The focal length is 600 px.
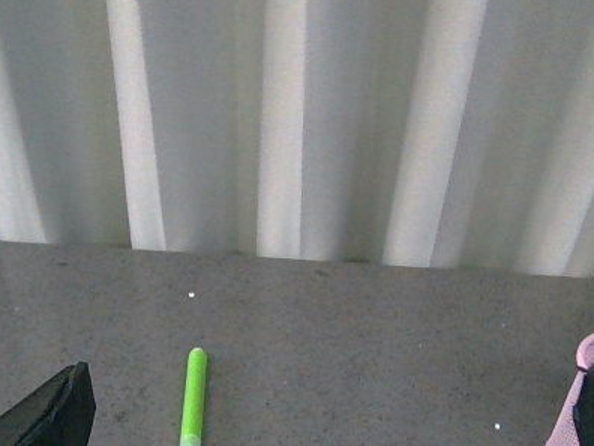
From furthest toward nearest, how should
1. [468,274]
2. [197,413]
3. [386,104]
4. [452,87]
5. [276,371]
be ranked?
[468,274]
[386,104]
[452,87]
[276,371]
[197,413]

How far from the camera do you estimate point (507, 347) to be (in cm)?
56.4

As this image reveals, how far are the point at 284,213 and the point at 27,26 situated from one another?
0.313m

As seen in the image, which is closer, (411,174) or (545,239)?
(411,174)

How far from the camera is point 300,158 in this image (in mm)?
611

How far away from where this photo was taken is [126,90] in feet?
1.907

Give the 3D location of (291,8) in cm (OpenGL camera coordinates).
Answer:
(-0.5, 19.0, -54.6)

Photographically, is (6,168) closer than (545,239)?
Yes

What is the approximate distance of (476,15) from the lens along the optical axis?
0.541m

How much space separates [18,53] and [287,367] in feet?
1.299

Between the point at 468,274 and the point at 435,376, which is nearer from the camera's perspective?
the point at 435,376

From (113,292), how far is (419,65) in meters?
0.378

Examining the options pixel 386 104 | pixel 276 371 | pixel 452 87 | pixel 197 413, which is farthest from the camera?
pixel 386 104

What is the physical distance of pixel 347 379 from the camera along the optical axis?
50.9 centimetres

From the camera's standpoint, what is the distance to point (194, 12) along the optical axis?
570mm

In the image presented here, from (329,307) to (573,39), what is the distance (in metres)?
0.350

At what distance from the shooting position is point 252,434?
1.461 feet

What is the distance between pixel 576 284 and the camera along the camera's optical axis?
0.677 metres

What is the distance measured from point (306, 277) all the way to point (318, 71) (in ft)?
0.714

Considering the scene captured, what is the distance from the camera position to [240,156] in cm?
65.8

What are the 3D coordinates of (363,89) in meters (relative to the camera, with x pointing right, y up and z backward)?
(0.066, 0.132, -0.608)

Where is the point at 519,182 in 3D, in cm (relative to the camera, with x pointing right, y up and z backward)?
(24.7, 4.4, -67.7)

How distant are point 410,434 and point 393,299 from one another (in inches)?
7.44
